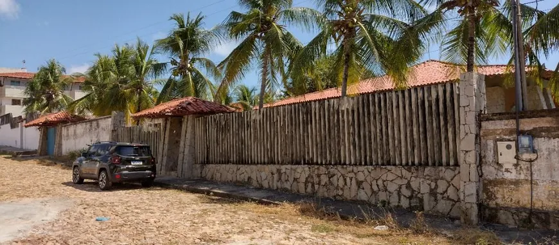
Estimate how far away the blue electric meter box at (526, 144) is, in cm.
716.8
